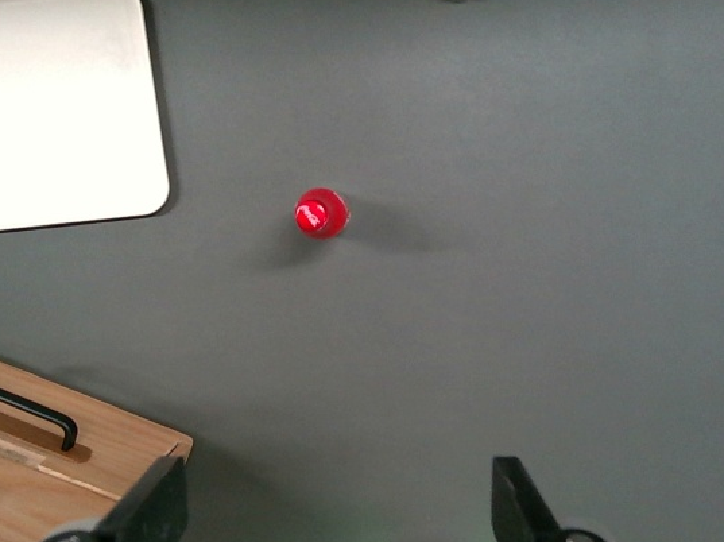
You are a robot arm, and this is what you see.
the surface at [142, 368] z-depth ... 67 cm
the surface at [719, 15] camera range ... 62 cm
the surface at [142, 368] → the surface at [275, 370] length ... 17 cm
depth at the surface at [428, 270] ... 65 cm
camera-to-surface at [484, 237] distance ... 65 cm
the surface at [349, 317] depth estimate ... 66 cm
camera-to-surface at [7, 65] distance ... 63 cm
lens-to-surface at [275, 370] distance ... 66 cm
